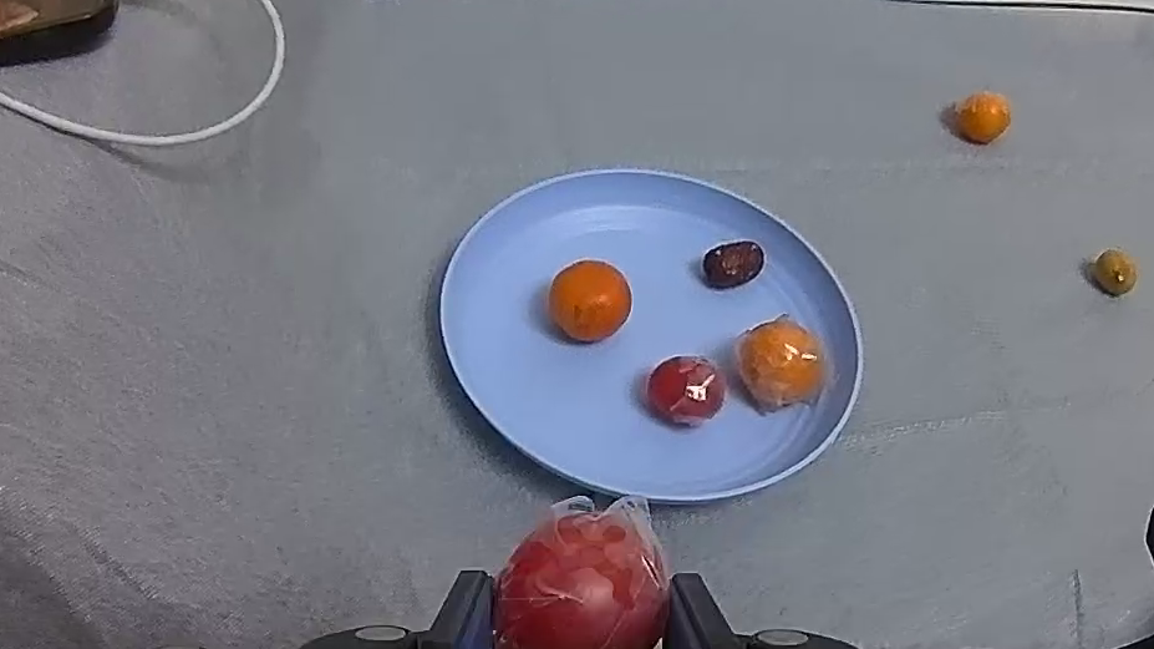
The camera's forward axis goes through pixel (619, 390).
Input: In the camera's frame, with x forward, y left, z up, what is the (x, y, z) position of the dark date in meters?
Output: 0.461, -0.075, 0.053
